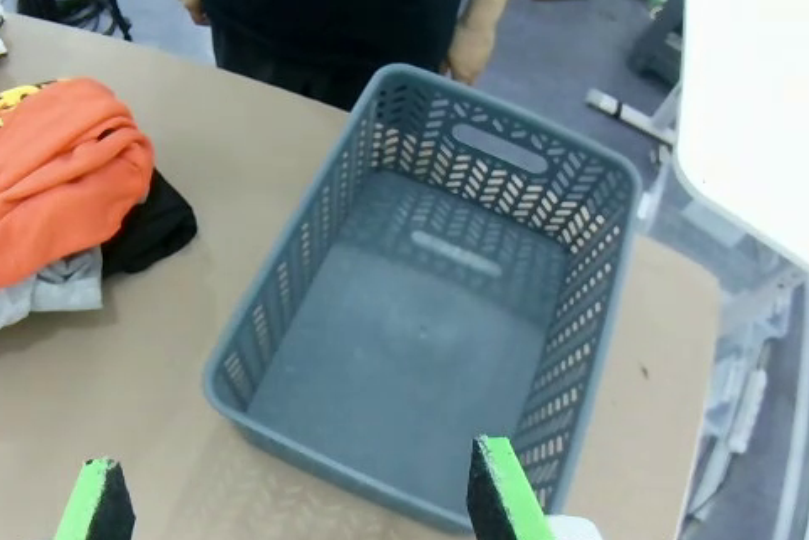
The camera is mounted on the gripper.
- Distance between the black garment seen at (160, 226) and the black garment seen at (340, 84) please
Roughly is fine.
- 16 inches
